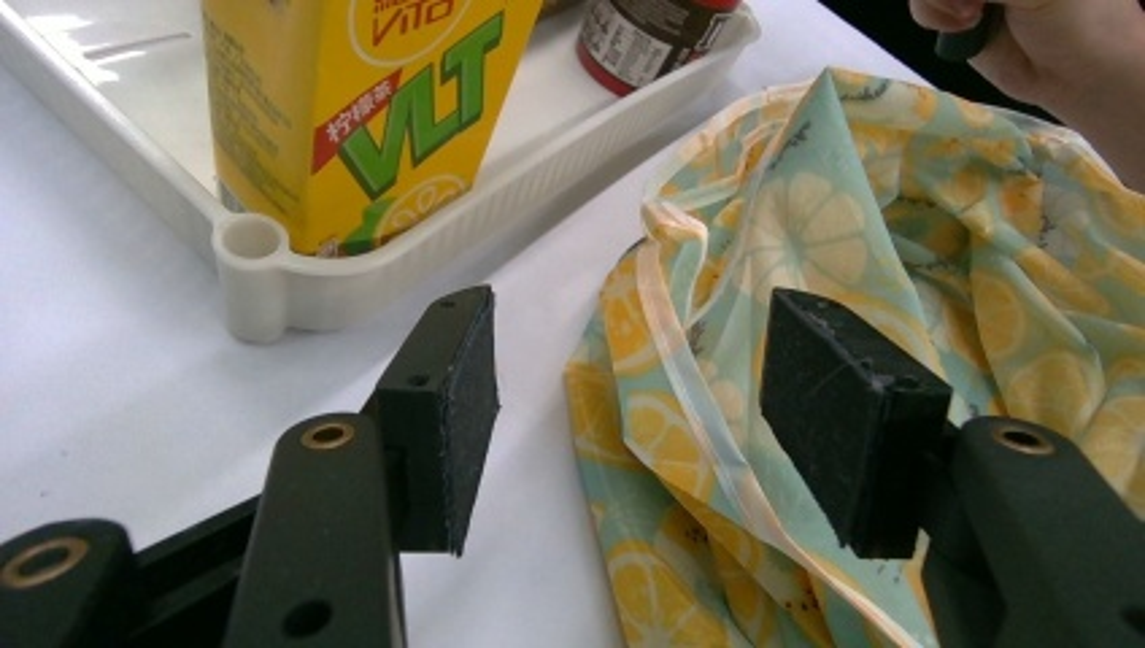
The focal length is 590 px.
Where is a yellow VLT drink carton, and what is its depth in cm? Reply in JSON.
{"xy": [360, 85], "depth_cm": 12.5}
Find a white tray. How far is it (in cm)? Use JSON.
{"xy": [106, 58], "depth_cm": 19.5}
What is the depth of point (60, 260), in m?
0.158
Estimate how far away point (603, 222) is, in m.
0.249
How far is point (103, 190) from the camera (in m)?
0.173
